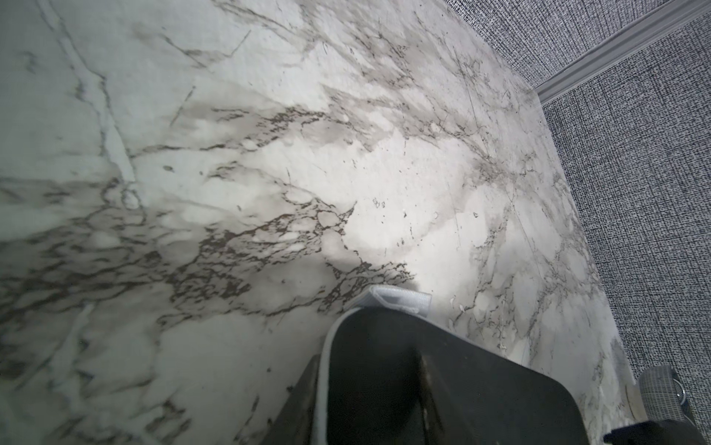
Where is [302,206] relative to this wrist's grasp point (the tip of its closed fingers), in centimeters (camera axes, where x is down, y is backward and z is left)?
(-6.0, -2.3, 2.9)

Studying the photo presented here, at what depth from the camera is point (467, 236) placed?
0.211 m

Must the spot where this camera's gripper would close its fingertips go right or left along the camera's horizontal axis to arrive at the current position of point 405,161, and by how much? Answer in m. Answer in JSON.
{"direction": "right", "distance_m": 0.031}

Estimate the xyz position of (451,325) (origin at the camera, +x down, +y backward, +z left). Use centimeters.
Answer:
(6.2, -16.8, -6.0)

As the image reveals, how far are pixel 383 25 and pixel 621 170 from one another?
24.85 inches

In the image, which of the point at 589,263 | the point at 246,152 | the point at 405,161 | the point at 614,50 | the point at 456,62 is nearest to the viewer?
the point at 246,152

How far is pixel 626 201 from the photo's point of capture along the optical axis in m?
0.530

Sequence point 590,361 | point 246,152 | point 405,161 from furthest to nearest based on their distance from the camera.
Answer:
point 590,361 > point 405,161 > point 246,152

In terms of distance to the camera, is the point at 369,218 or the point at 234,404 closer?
the point at 234,404

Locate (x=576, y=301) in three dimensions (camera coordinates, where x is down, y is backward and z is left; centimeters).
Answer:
(10.1, -36.1, -31.1)

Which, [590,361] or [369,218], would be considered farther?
[590,361]

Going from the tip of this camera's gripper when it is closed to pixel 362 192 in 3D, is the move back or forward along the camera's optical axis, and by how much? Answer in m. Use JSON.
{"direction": "forward", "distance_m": 0.051}

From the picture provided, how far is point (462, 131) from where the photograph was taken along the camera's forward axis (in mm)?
257

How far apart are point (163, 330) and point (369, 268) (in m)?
0.089

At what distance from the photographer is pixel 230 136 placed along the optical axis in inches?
4.15

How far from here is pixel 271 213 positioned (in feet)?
0.356

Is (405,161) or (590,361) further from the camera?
(590,361)

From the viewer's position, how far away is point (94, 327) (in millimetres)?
69

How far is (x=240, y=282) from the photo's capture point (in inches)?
3.72

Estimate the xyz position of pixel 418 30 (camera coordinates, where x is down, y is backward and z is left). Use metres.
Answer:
(-0.187, -0.253, -0.057)

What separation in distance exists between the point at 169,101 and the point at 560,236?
0.491 metres

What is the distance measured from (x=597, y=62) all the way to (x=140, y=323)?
843 millimetres

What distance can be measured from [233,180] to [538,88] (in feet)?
2.495

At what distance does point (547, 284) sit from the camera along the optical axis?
30.3 centimetres

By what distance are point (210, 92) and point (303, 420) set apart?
0.118 m

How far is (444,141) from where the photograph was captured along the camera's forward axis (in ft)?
0.748

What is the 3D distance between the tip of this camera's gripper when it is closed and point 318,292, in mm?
36
